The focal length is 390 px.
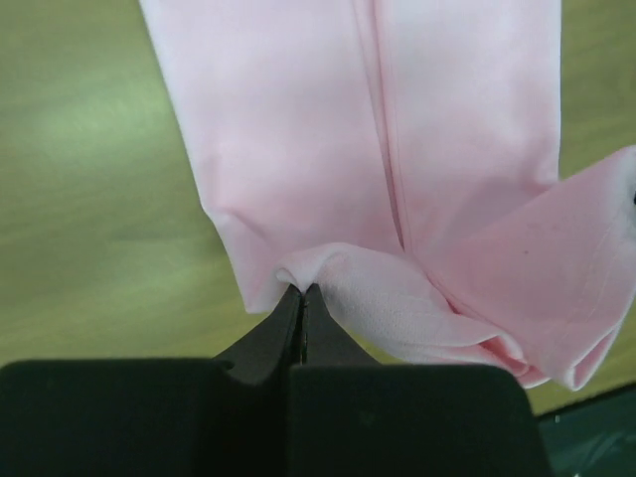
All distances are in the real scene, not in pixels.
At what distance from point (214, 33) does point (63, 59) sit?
3.01 inches

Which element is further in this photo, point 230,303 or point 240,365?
point 230,303

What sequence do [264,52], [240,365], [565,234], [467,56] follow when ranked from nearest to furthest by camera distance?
[240,365] < [565,234] < [264,52] < [467,56]

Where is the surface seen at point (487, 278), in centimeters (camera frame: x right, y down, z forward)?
(8.4, 1.8, 19.5)

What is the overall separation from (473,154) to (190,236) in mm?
182

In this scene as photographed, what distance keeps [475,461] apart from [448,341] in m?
0.158

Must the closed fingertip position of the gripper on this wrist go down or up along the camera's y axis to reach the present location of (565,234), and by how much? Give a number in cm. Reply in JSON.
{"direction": "up", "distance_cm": 2.3}

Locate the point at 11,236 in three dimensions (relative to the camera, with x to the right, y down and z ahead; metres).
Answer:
(-0.173, -0.004, 0.216)

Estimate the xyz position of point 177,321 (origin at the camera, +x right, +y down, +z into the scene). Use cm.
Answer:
(-9.2, 5.0, 24.9)

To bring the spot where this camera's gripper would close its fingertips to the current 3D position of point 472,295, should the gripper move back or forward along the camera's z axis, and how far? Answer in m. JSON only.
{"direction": "forward", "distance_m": 0.051}

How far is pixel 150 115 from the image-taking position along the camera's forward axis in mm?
209

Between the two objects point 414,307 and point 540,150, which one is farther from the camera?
point 540,150

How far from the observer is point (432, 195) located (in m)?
0.247

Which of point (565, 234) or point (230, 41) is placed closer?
point (565, 234)

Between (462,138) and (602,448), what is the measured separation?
13.19 inches

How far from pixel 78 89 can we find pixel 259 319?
0.545 feet

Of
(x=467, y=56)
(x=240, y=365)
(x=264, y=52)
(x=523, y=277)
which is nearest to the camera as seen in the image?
(x=240, y=365)

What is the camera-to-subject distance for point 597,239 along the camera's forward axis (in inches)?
6.03

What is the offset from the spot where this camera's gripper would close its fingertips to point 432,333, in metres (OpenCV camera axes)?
(0.057, 0.022, 0.025)

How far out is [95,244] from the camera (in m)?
0.225

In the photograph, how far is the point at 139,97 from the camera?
0.673ft

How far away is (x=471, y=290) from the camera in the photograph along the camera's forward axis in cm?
20.1

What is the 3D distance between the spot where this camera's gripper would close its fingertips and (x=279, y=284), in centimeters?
1.8

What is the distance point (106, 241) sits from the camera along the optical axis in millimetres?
226

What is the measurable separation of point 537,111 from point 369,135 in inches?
4.34

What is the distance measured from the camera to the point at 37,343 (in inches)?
9.33

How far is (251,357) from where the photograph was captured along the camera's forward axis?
79 millimetres
